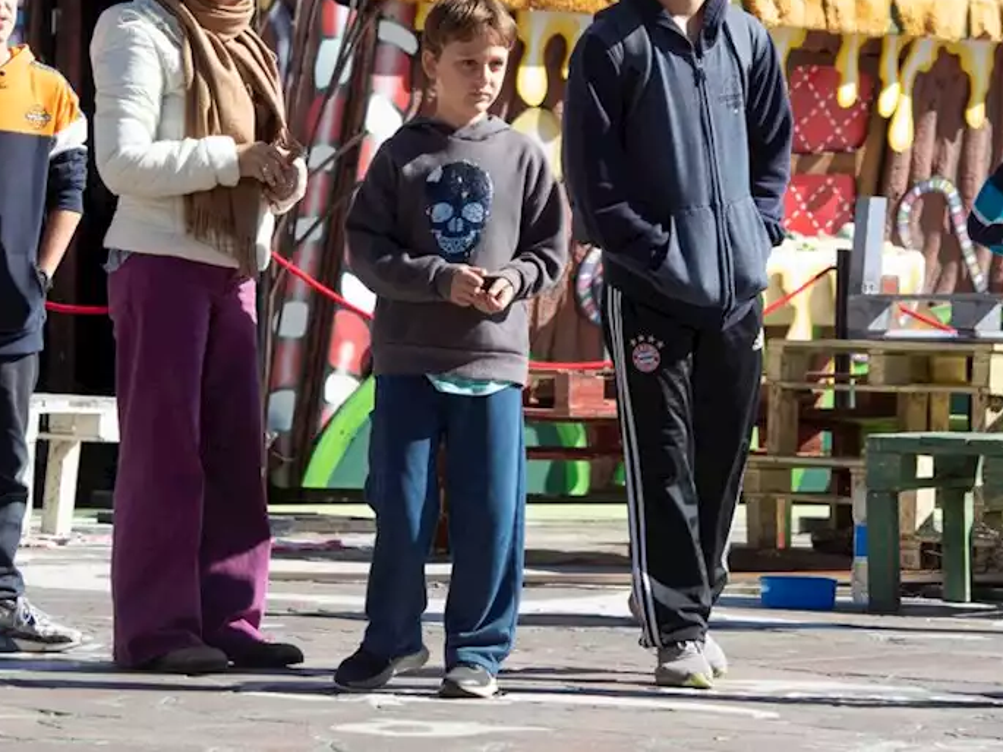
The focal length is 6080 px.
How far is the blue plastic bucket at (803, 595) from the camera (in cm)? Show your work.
Edge pixels: (759, 592), (836, 592)
True size ≈ 20.6 cm
Size in the image = 836 − 759 = 77 px
Distance = focal length × true size / size in the image = 6080 × 20.6 / 77 = 1626.6 cm
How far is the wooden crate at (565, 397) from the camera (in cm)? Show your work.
Edge pixels: (525, 403), (615, 402)
True size ≈ 29.4 cm
Size in the image = √((615 − 525)² + (403 − 402)²) = 90 px
Distance = focal length × true size / size in the image = 6080 × 29.4 / 90 = 1986.1 cm
